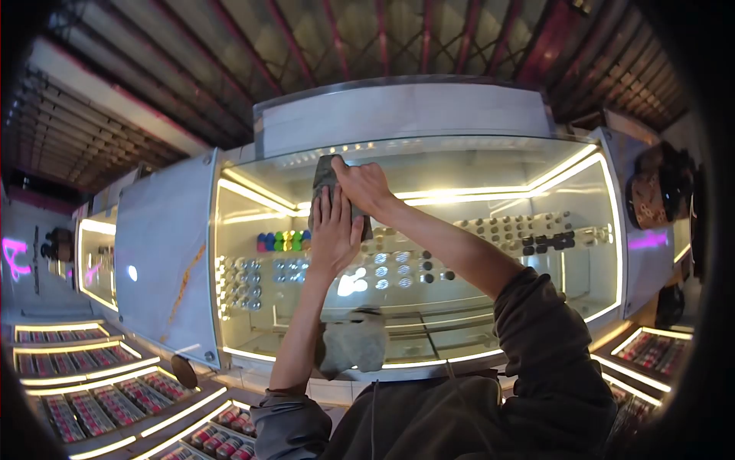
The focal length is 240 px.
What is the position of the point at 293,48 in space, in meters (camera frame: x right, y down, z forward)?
(-0.213, -0.697, 0.728)

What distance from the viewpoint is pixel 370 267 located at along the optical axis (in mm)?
593

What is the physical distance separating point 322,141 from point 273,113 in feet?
0.736

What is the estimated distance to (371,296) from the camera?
89.8 cm

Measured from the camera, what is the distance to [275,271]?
1.802 ft

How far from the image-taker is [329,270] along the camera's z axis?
1.313 ft

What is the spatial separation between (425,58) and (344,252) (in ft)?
2.773

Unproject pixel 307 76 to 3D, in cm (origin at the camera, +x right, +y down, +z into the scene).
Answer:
(-17.5, -64.4, 87.5)

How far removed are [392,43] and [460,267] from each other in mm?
835

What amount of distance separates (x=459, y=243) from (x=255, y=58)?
989 mm

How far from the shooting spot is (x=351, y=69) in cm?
85.5

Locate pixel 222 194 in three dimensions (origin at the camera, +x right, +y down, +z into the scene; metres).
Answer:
(-0.442, -0.105, 0.749)

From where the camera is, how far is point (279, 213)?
95.7cm

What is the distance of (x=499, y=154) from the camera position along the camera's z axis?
84.6 cm

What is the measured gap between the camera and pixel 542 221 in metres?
0.594

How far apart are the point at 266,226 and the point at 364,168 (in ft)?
1.797

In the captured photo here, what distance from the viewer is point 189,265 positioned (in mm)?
467
